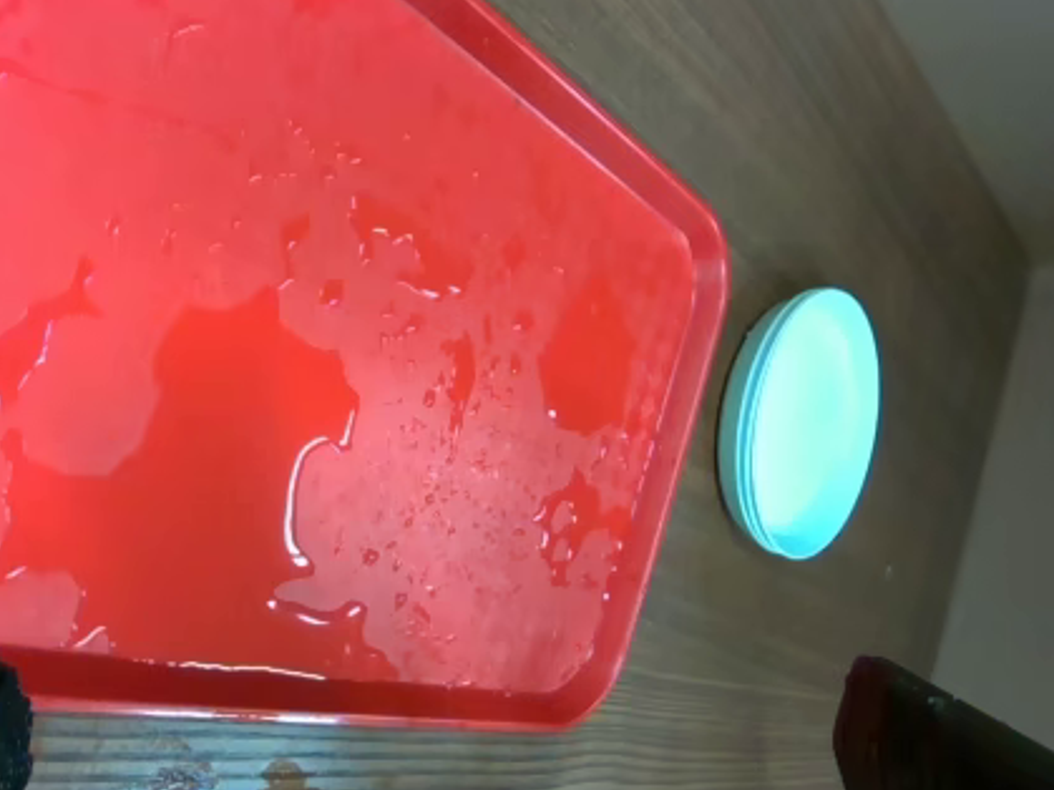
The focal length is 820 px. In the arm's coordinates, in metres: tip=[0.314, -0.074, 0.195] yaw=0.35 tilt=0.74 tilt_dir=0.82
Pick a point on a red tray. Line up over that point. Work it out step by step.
Red tray: at (225, 408)
Spot straight below the gripper: (8, 442)
Error right in the image ~ 0.074 m
Error up in the image ~ 0.005 m
Image right, in the arm's axes = (cos(yaw), sin(yaw)) = (cos(0.35), sin(0.35)) = (0.939, 0.343)
Image up, in the arm's axes = (-sin(yaw), cos(yaw)) = (-0.343, 0.939)
Move = error right * image right + error up * image up = 0.074 * (0.939, 0.343) + 0.005 * (-0.343, 0.939) = (0.068, 0.030) m
New position = tip + move = (0.314, -0.074) + (0.068, 0.030) = (0.382, -0.044) m
Distance to move = sqrt(0.068**2 + 0.030**2) = 0.074 m
Lined up before the move (within 0.02 m)? 0.074 >= 0.02, so no
